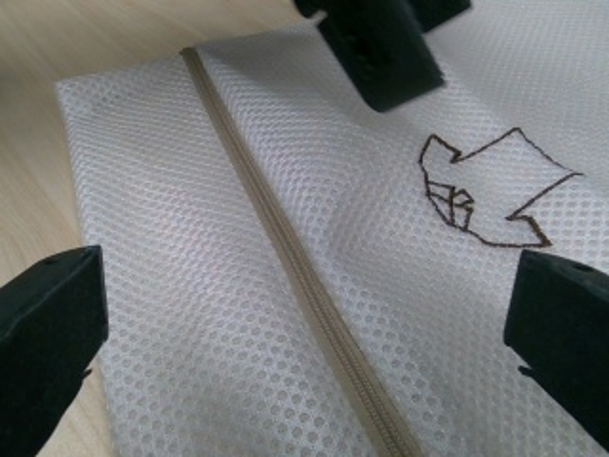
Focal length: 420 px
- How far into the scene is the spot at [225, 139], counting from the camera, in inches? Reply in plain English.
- Around 7.4 inches.
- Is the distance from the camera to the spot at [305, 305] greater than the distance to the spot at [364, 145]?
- no
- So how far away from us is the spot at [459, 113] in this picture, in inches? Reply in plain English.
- Its depth is about 8.0 inches.
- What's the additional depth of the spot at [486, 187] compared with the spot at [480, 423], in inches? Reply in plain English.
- The spot at [486, 187] sits 2.1 inches further back.
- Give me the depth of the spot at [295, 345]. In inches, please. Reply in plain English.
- About 5.3 inches.
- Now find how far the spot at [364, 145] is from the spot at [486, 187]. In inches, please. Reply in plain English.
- I get 2.1 inches.
